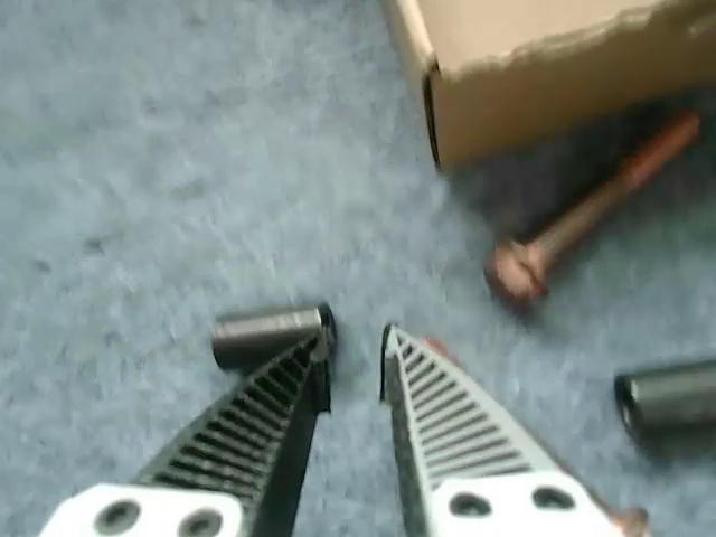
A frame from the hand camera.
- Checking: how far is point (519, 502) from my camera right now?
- 7.2 centimeters
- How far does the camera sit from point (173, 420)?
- 16.0 centimeters
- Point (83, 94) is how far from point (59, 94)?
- 1.2 centimeters
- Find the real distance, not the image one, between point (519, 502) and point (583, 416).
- 7.5 centimeters
